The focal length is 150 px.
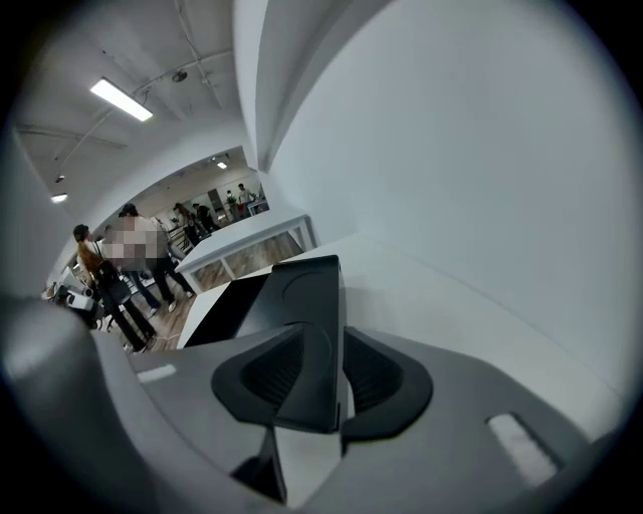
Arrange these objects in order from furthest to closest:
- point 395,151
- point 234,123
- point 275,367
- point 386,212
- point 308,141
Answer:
point 234,123 → point 308,141 → point 386,212 → point 395,151 → point 275,367

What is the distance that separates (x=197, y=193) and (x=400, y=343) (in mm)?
5396

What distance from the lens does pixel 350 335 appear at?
3.66 inches

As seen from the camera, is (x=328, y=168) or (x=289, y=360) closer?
(x=289, y=360)

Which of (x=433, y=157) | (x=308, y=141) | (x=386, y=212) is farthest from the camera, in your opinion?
(x=308, y=141)

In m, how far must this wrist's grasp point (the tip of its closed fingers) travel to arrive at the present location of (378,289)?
0.213

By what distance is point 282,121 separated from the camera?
0.793 meters

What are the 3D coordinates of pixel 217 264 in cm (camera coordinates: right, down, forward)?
(-211.3, 21.5, 266.6)

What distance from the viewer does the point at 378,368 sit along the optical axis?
66 millimetres

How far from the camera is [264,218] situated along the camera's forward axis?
4.153 feet

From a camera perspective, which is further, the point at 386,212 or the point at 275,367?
the point at 386,212

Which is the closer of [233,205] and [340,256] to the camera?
[340,256]

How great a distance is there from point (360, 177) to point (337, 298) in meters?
0.358

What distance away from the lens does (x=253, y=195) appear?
4.003 m

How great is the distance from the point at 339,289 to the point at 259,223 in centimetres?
110.5

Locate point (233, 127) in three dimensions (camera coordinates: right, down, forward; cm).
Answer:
(-185.0, -259.3, 231.3)

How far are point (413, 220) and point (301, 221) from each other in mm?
862

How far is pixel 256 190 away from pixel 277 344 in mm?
4905

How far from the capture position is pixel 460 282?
23.2 centimetres

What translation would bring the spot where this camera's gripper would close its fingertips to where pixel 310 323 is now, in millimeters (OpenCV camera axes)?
(-8, 28, 60)

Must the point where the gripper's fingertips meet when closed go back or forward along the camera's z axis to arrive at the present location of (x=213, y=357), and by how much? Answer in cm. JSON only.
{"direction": "back", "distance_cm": 5.6}

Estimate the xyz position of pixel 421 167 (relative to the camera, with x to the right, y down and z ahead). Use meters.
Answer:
(0.175, -0.155, 0.222)

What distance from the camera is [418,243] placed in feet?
0.997

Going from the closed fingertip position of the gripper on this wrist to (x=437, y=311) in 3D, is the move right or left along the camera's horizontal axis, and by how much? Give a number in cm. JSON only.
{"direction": "right", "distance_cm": 19.3}

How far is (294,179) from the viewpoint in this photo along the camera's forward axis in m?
1.040

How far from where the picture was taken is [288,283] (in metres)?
0.243

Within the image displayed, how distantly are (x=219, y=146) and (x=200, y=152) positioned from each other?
0.435m
